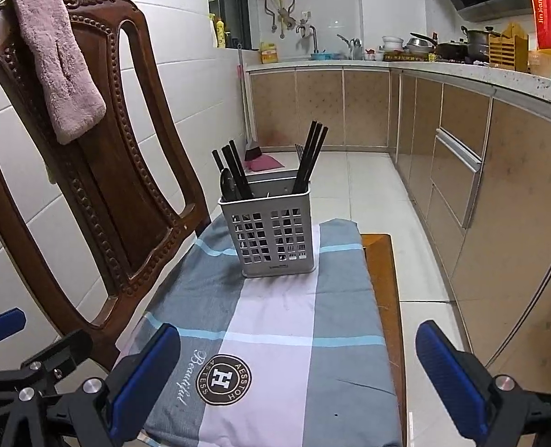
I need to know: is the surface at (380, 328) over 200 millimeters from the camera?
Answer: Yes
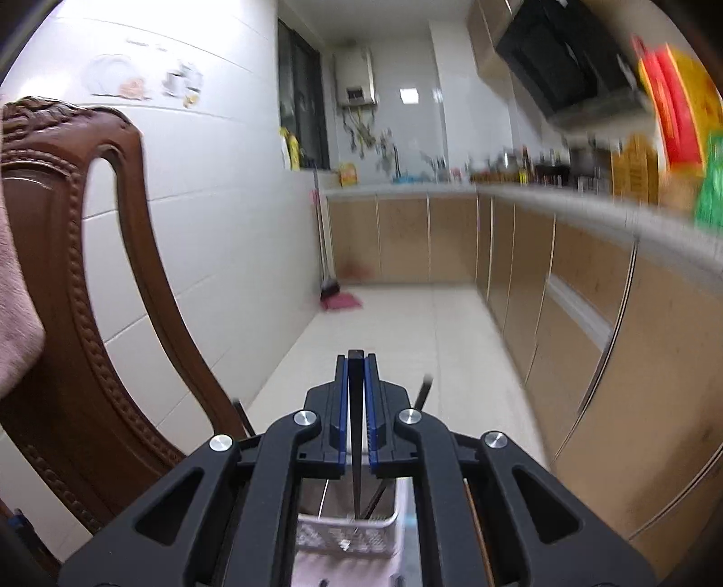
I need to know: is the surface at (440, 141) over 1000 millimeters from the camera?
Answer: Yes
